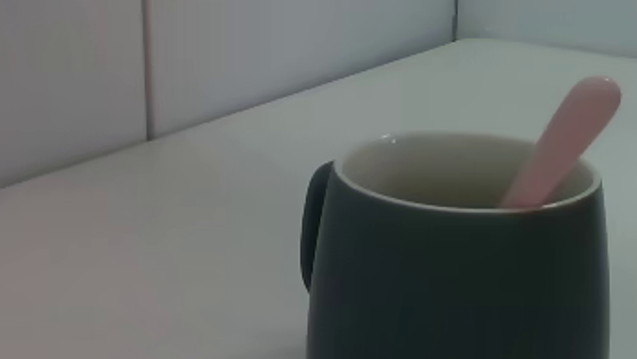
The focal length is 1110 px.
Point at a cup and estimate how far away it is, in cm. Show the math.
Location: (456, 352)
Opposite edges: (310, 311), (606, 311)
Size in the image = 606 - 310 = 296 px
Actual size ≈ 8.9 cm
Depth = focal length × actual size / size in the image = 1110 × 8.9 / 296 = 33.4 cm
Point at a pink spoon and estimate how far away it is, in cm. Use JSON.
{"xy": [555, 163], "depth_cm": 32.8}
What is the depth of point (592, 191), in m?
0.320
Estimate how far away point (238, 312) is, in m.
0.436
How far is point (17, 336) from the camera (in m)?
0.410
